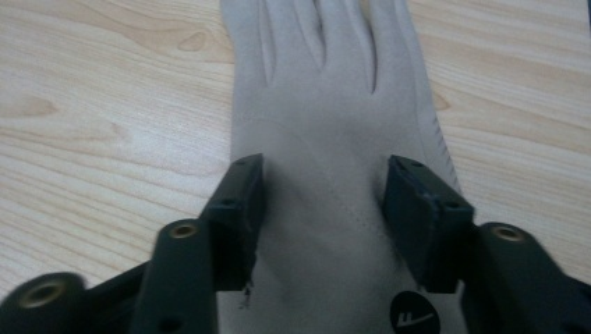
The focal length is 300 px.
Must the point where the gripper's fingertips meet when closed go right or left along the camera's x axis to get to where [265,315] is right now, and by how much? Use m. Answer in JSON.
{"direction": "left", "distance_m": 0.017}

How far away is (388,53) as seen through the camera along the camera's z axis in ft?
0.402

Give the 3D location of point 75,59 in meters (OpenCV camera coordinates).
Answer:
(-0.107, -0.053, 0.147)

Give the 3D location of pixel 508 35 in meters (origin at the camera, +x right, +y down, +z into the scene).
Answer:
(0.109, -0.068, 0.153)

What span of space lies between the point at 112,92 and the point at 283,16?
85 millimetres

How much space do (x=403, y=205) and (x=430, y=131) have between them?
0.042m

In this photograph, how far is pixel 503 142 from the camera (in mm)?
125

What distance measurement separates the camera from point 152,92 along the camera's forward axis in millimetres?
137

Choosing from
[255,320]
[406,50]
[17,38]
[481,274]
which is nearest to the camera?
[481,274]

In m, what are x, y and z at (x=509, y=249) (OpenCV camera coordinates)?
(0.044, 0.017, 0.062)

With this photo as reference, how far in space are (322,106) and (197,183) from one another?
5.6cm

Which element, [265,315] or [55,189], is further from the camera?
[55,189]

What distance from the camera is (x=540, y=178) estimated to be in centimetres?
11.8

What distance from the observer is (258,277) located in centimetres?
8.7

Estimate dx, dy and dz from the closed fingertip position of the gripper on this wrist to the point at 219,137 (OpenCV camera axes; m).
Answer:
(-0.040, -0.021, 0.013)

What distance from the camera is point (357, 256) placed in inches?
3.42

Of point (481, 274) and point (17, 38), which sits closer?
point (481, 274)

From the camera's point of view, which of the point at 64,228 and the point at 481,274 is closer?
the point at 481,274

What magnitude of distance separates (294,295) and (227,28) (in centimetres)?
12.7

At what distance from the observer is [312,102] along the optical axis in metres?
0.108

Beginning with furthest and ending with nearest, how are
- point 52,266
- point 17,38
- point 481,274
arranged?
point 17,38, point 52,266, point 481,274

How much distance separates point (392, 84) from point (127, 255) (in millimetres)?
114

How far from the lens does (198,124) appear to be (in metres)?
0.129

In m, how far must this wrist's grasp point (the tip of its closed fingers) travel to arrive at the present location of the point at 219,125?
0.051

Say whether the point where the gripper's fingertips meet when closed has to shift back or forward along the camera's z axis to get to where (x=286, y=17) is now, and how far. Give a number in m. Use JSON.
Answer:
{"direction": "forward", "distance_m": 0.022}

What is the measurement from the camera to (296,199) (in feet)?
0.310

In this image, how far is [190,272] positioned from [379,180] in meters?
0.065
